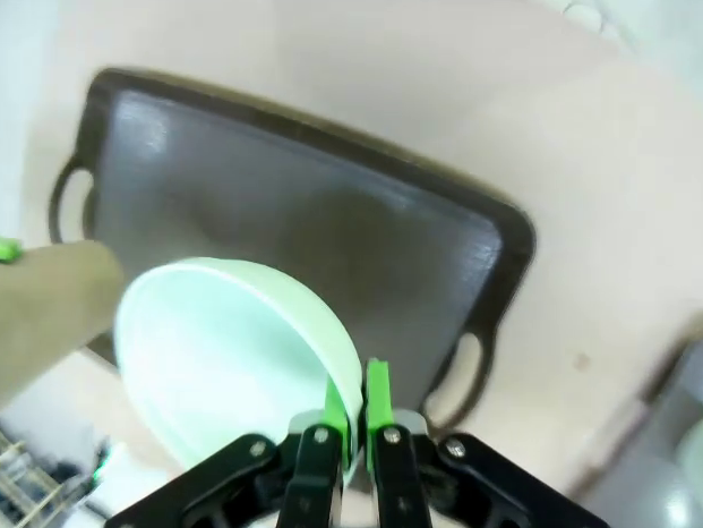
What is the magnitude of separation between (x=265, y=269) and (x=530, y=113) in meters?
0.23

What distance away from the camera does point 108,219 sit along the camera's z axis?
0.35 m

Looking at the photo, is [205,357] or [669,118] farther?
[669,118]

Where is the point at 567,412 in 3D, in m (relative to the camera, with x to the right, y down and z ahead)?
(0.192, 0.131, 0.314)

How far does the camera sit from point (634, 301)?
10.93 inches

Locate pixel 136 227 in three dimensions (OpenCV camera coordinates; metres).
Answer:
(-0.198, -0.035, 0.344)

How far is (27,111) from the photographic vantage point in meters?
0.34

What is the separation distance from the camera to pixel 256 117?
0.29 m

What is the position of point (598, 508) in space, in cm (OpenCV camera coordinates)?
(26.4, 25.8, 32.7)

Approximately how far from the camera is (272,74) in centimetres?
28.9

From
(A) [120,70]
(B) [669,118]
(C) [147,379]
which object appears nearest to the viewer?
(C) [147,379]

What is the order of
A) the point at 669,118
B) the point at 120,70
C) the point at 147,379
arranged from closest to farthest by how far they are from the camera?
the point at 147,379 → the point at 669,118 → the point at 120,70

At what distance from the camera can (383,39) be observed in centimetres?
26.7

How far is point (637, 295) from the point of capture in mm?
276

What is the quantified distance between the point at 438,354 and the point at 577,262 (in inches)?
5.19

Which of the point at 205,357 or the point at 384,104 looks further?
the point at 384,104

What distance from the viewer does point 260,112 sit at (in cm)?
27.9

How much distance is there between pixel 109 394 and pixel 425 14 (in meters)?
0.51

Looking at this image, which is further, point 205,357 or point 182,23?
point 182,23

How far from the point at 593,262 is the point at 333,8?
0.900 ft

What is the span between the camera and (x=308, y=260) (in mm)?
319

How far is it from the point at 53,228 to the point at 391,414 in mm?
378

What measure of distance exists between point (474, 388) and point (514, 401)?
2.52 inches
